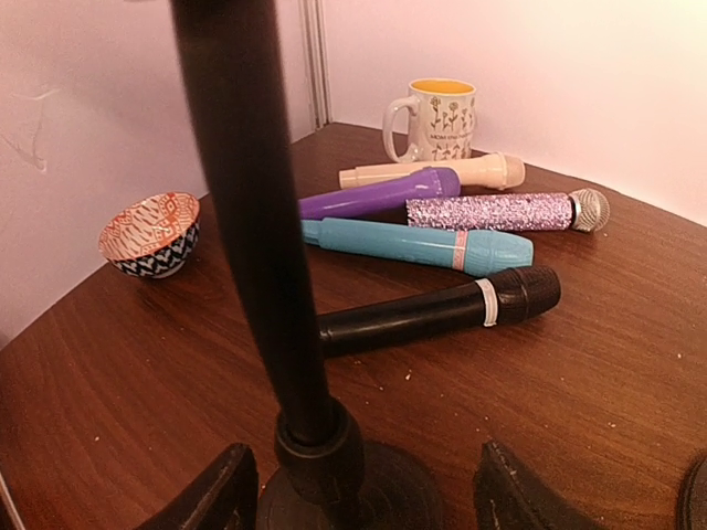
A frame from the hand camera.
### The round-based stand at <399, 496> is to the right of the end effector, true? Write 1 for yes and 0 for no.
1

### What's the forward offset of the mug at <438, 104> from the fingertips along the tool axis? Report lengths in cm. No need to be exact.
39 cm.

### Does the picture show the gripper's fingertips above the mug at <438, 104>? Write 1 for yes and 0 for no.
0.

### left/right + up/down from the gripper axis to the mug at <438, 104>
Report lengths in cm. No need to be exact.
Right: 9 cm / up: 9 cm.

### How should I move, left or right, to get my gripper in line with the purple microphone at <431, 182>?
Right.

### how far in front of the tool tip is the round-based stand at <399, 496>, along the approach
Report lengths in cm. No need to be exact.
5 cm.

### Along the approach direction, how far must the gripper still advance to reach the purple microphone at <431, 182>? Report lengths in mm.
335 mm.

